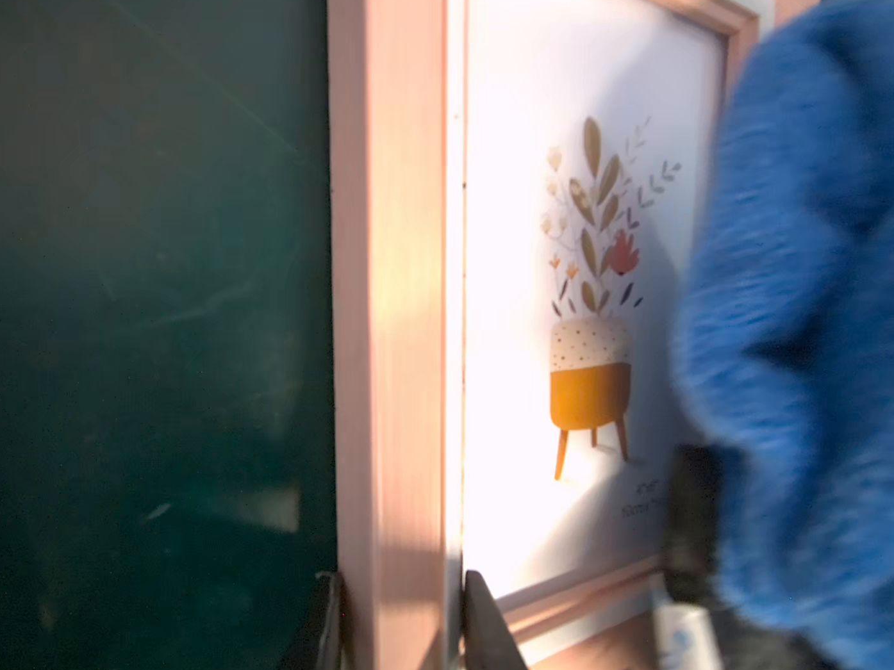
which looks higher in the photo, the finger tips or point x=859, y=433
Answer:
Point x=859, y=433.
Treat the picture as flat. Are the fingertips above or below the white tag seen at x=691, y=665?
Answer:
Above.
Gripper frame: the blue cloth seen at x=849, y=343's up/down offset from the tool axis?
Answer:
Up: 0.05 m.
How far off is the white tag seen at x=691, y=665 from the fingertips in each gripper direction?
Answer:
Right: 0.07 m, down: 0.03 m and back: 0.00 m.
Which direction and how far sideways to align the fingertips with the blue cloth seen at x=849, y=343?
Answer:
Right: 0.07 m.
